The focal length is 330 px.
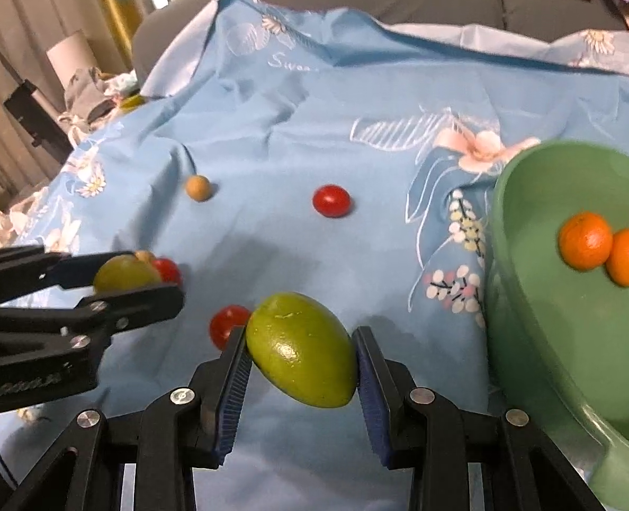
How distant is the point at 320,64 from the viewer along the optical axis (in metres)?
0.488

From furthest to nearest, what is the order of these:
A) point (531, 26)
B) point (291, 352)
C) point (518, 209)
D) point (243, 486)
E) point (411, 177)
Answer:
point (531, 26) > point (411, 177) > point (518, 209) > point (243, 486) > point (291, 352)

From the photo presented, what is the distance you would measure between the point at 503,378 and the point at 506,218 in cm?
8.6

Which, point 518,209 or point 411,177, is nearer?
point 518,209

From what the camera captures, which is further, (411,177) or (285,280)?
(411,177)

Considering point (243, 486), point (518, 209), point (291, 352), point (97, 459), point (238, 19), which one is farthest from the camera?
point (238, 19)

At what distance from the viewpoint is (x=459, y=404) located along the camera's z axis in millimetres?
123

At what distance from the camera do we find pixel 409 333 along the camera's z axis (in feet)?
0.582

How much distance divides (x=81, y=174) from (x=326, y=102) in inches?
15.48

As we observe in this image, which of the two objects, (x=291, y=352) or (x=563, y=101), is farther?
(x=563, y=101)

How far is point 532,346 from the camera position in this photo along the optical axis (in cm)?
8.9

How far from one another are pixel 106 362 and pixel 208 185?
0.617 feet

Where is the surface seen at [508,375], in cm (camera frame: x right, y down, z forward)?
(8.4, 5.2, 11.7)

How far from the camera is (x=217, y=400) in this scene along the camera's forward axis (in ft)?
0.247

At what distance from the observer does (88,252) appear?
0.955ft

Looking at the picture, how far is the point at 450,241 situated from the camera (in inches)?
7.15

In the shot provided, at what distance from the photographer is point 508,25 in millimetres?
373

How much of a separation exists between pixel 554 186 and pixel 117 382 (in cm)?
33.0

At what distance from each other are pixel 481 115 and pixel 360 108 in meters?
0.139

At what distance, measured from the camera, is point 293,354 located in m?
0.095

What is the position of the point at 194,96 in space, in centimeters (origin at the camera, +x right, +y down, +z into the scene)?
(-20.2, -27.1, 48.0)

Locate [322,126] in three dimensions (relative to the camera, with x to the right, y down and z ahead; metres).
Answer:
(0.009, -0.123, 0.296)

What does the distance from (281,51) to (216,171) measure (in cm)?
31.7
